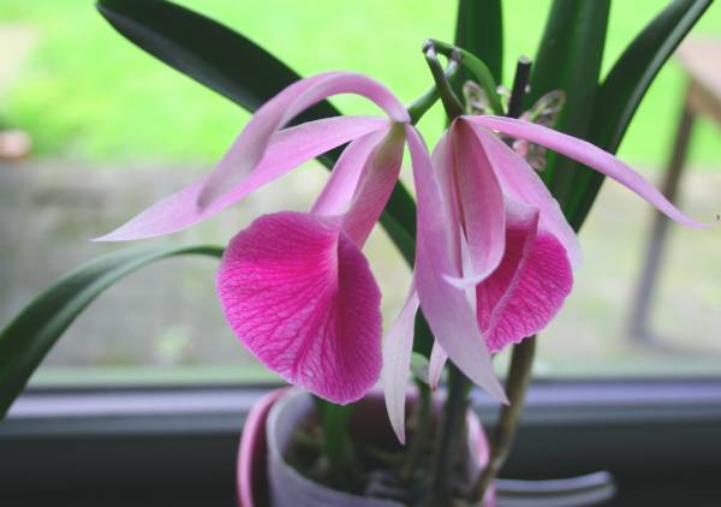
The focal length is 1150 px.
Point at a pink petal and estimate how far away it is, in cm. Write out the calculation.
Pixel: (266, 172)
Edges: (95, 239), (383, 119)
Size in the image = √((383 − 95)² + (239 − 119)²) = 312 px
Actual size ≈ 8.6 cm
Distance = focal length × actual size ÷ size in the image = 1150 × 8.6 ÷ 312 = 31.7 cm
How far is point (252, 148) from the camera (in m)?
0.280
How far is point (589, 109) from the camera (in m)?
0.378
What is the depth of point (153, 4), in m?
0.350
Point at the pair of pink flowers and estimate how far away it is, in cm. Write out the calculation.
Pixel: (325, 260)
Edges: (108, 240), (690, 221)
Size in the image = √((690 − 108)² + (240 − 221)²) = 582 px
Actual size ≈ 15.8 cm
Distance = focal length × actual size ÷ size in the image = 1150 × 15.8 ÷ 582 = 31.2 cm
